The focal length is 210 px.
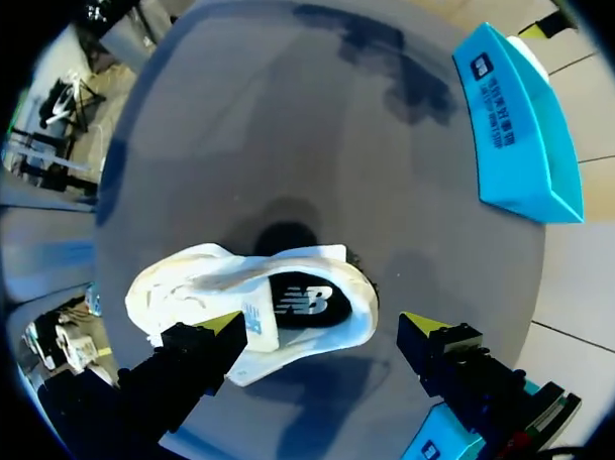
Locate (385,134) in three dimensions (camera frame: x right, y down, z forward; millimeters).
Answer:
(103, -131, 255)

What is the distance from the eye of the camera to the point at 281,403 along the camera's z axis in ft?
0.80

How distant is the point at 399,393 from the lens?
0.832 feet

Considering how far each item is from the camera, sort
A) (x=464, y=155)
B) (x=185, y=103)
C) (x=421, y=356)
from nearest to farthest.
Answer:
1. (x=421, y=356)
2. (x=185, y=103)
3. (x=464, y=155)

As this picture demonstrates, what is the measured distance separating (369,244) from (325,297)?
0.09 m

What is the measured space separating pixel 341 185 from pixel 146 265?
28.6 cm

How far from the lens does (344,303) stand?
20.3 centimetres

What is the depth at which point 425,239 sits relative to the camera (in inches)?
10.09

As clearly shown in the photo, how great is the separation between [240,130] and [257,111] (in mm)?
34

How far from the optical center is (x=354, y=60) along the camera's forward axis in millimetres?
255

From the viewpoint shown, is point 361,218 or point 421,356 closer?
point 421,356

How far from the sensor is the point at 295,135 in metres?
0.25

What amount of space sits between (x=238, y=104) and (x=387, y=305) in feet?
1.10

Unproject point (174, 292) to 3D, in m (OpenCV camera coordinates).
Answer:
(-0.128, 0.057, 0.167)

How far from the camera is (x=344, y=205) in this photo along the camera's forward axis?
0.25 metres

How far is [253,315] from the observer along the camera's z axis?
15.1cm
